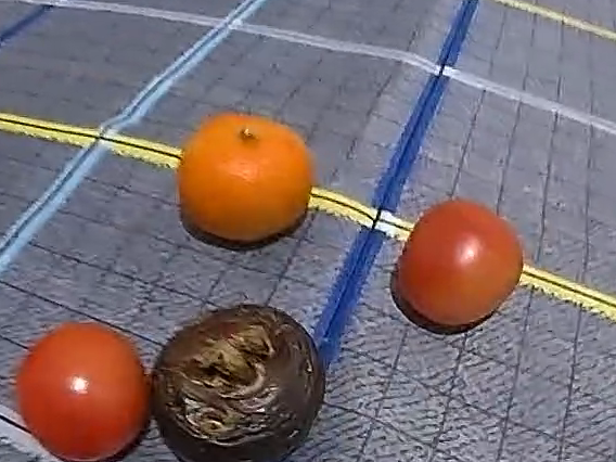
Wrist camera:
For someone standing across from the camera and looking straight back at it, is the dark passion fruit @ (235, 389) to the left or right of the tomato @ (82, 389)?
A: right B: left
B: left
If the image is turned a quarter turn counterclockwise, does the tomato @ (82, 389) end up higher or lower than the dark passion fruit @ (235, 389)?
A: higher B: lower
B: lower
